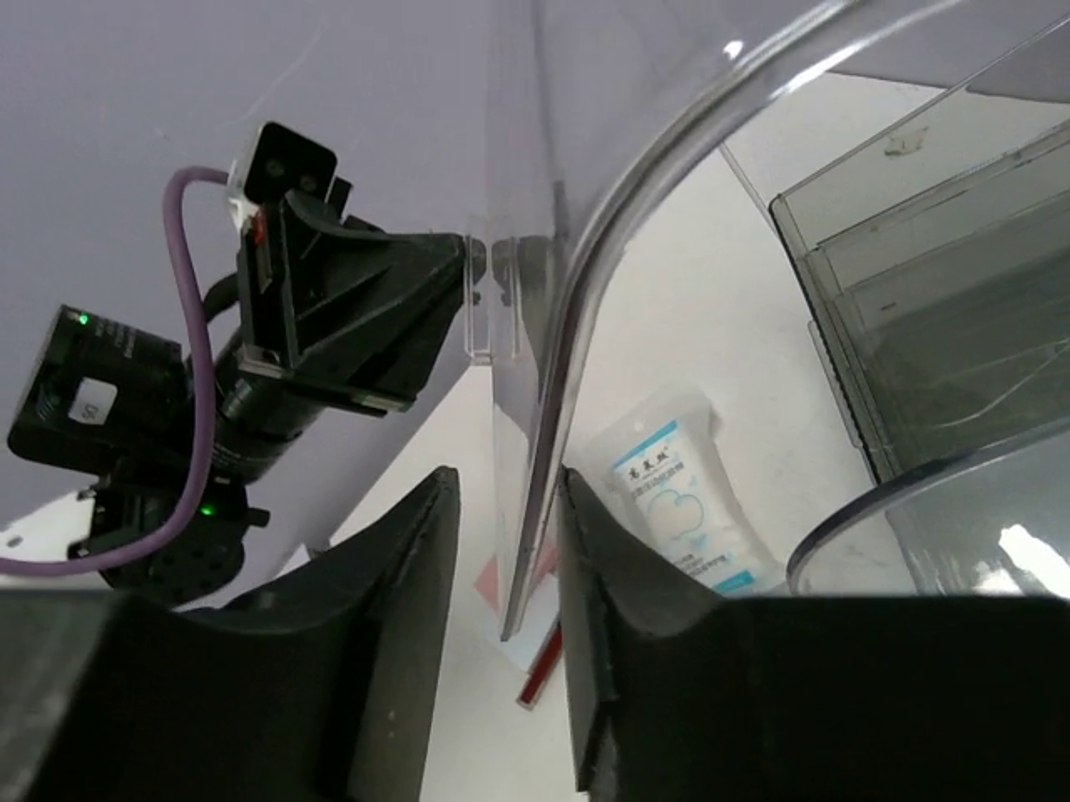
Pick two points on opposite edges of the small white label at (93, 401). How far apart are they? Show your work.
True size ≈ 2.0 cm
Edge pixels: (85, 423), (101, 381)
Apparent size = √((101 - 85)² + (423 - 381)²) = 45 px
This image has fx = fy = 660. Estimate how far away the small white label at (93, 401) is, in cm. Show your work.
Depth = focal length × true size / apparent size = 660 × 2.0 / 45 = 29.3 cm
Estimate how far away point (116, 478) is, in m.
0.308
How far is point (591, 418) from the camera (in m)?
0.591
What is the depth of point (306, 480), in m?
0.771
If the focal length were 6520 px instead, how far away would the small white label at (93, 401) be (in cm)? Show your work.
Depth = focal length × true size / apparent size = 6520 × 2.0 / 45 = 289.8 cm
